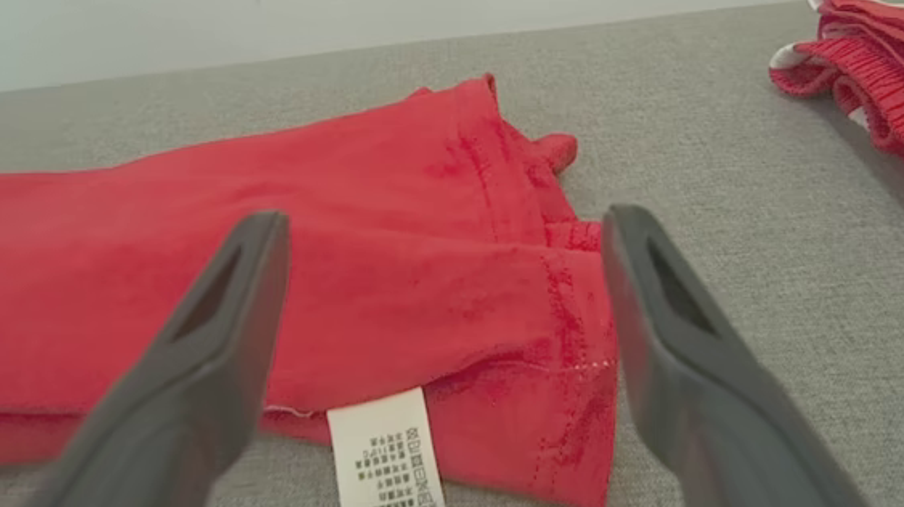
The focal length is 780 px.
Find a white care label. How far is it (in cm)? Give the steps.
Pixel: (389, 490)
Endpoints: (337, 471), (435, 454)
Apparent span = √((435 - 337)² + (471 - 454)²) = 99 px
Real span ≈ 2.6 cm
Distance from the camera = focal length · real span / apparent span = 780 · 2.6 / 99 = 20.5 cm
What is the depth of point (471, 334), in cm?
21.1
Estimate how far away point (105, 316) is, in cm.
21.2
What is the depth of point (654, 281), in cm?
9.7
